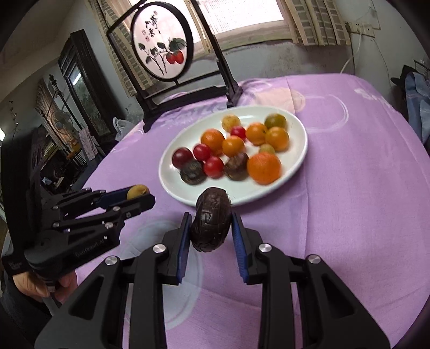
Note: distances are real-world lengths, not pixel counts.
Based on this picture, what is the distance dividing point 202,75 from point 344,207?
47.6 cm

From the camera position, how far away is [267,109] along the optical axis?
30.5 centimetres

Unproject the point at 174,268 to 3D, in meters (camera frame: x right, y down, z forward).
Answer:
(-0.018, 0.044, 0.067)

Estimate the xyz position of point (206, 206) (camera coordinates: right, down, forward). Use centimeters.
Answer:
(-0.4, 1.9, 10.4)

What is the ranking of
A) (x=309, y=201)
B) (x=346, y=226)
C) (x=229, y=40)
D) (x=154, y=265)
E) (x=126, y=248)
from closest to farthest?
(x=154, y=265) < (x=346, y=226) < (x=309, y=201) < (x=126, y=248) < (x=229, y=40)

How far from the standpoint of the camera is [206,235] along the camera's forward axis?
0.324 ft

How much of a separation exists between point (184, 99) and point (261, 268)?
1.807 feet

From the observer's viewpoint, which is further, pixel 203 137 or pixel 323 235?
pixel 203 137

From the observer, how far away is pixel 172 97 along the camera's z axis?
0.68 m

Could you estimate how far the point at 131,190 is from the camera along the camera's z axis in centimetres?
16.7

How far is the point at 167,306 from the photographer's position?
0.14 meters

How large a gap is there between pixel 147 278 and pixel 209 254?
0.13 m

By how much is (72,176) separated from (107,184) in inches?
152.12

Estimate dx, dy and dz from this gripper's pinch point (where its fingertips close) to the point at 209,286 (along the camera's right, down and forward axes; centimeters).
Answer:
(-0.5, 8.3, 1.9)

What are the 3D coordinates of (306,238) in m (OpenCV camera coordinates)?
(0.098, 0.066, 0.143)

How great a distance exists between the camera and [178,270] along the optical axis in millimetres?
68

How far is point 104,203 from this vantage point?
152 mm

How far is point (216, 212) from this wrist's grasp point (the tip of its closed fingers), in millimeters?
30

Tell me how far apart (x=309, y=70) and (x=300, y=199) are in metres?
0.99

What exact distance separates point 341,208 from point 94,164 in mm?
2248

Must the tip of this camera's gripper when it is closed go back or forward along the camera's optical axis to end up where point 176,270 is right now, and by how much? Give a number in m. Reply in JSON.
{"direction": "back", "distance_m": 0.063}

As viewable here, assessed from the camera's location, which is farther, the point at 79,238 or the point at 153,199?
the point at 153,199

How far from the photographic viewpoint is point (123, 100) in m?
1.37

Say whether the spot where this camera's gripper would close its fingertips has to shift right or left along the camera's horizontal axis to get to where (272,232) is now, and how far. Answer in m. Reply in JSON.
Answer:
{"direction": "right", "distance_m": 0.065}

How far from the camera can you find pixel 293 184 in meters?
0.20

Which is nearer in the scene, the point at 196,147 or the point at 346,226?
the point at 346,226

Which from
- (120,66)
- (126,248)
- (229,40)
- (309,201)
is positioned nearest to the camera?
(309,201)
